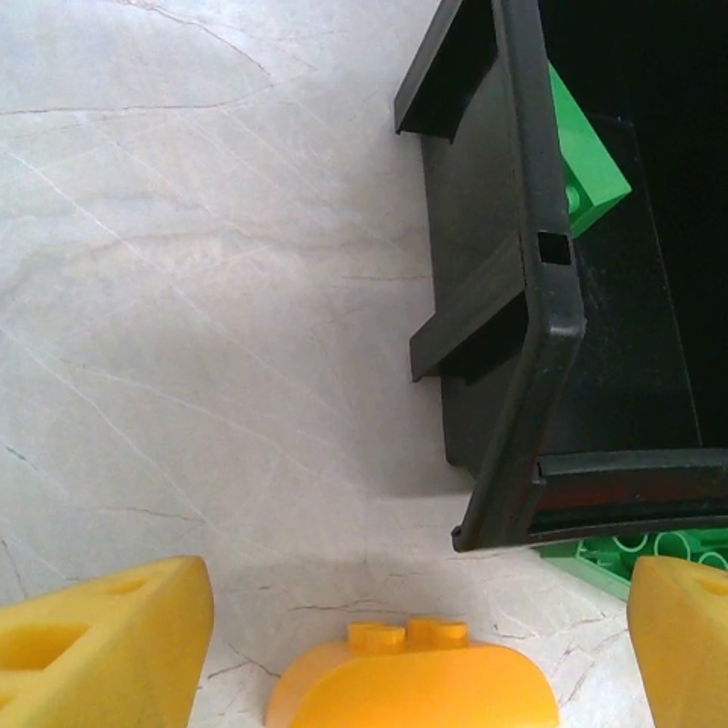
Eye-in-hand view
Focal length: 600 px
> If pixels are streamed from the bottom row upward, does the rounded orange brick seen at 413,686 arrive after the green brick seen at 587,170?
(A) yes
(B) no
(B)
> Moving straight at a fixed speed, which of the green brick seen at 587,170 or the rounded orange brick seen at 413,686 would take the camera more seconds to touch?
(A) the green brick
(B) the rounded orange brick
(A)
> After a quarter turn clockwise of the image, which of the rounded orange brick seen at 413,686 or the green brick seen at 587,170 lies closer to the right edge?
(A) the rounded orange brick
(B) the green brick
(B)
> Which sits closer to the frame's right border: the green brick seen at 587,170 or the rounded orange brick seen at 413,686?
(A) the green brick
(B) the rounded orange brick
(A)
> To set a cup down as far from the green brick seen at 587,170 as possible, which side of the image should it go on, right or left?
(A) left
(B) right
(A)
